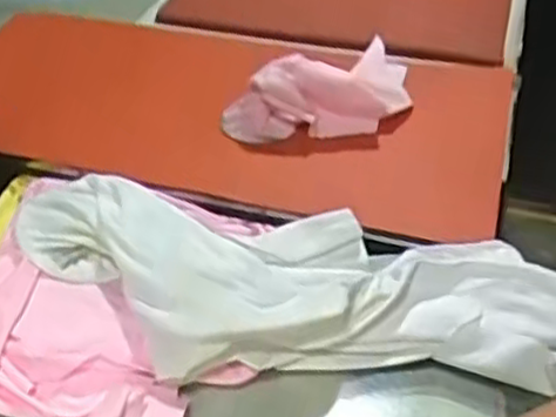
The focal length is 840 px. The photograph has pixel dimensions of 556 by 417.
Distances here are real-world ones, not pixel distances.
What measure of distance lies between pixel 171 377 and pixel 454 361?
0.146 metres

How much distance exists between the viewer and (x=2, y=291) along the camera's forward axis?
0.431m

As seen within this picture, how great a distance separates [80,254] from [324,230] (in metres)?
0.137

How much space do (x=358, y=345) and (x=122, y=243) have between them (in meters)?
0.137

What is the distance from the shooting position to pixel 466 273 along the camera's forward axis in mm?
457

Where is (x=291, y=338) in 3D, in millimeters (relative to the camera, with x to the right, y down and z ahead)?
(7, 65, 422)

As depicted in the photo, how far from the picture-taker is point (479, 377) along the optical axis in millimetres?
434

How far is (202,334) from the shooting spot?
0.401m

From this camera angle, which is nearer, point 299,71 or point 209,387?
point 209,387

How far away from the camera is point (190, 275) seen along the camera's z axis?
1.419ft

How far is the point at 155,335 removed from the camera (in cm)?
41.0

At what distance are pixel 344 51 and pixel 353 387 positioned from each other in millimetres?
337

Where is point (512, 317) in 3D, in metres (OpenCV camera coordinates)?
(0.121, 0.057, 0.447)

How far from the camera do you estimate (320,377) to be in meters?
0.424

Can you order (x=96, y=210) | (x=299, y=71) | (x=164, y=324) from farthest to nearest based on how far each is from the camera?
(x=299, y=71) > (x=96, y=210) > (x=164, y=324)

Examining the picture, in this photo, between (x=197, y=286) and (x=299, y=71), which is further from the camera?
(x=299, y=71)

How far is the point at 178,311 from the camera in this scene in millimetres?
414

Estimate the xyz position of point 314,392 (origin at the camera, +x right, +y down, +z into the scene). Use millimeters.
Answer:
(19, 93, 421)

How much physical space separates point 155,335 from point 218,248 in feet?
0.240

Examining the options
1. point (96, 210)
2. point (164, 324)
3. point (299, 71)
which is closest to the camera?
point (164, 324)

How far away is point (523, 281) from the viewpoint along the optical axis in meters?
0.457

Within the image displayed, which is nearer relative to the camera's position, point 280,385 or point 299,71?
point 280,385

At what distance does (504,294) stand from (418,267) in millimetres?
47
